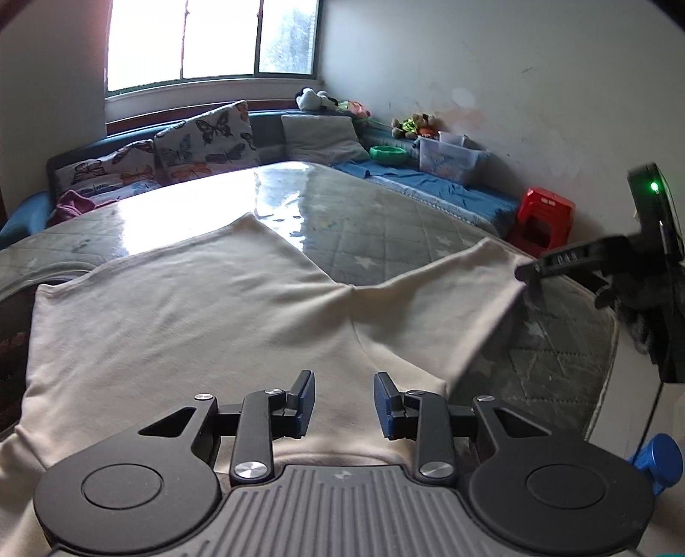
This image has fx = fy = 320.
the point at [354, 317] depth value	22.7 centimeters
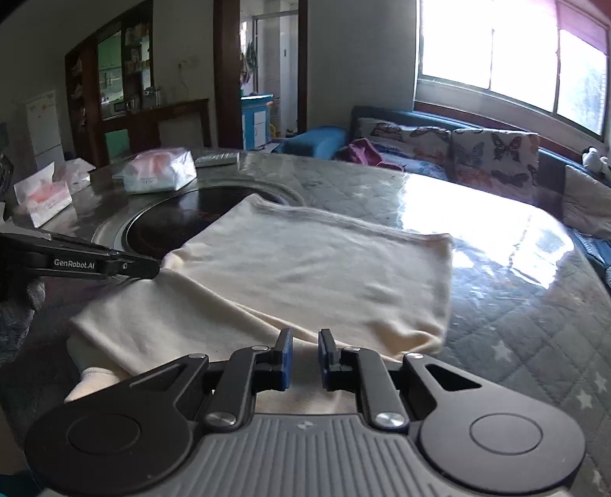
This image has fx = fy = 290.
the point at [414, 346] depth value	18.5 centimeters
